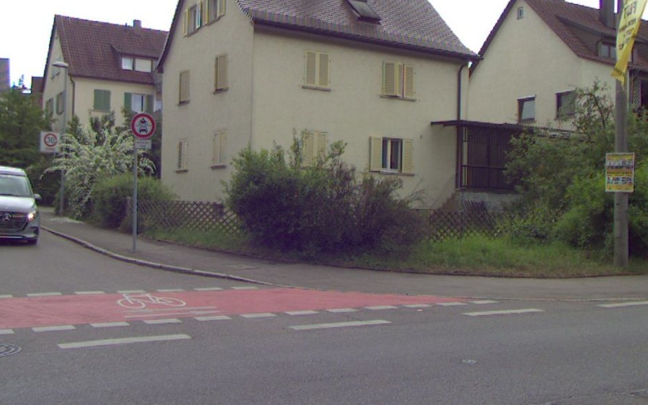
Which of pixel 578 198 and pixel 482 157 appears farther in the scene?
pixel 482 157

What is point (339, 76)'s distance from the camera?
2658 cm

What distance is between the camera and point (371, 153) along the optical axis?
27.4m

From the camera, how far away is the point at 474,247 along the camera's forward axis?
15883 mm

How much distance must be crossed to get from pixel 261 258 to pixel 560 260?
6571 millimetres

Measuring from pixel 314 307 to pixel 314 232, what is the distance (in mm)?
6656

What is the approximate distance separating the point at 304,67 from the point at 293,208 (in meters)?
11.0

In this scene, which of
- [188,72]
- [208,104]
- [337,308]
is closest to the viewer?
[337,308]

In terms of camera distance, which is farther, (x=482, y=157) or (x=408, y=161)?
(x=482, y=157)

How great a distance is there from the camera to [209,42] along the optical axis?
89.2 ft

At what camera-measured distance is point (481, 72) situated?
4051 cm

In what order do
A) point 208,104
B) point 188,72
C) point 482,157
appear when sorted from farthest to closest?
point 482,157, point 188,72, point 208,104

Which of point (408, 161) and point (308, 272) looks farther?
point (408, 161)

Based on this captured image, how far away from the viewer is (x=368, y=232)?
16.4 metres

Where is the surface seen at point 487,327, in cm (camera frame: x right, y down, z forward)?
(193, 144, 862)

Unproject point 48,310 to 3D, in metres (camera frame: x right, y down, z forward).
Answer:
(-3.58, 1.36, 8.65)

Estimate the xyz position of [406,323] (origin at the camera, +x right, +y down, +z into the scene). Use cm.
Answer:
(99, 144, 886)

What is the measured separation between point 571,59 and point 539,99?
8.11ft

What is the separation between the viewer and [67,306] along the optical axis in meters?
9.00

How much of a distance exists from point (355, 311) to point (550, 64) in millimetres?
30391

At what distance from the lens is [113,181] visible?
2141cm

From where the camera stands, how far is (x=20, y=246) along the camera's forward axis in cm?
1532

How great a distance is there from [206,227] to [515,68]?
84.6 feet
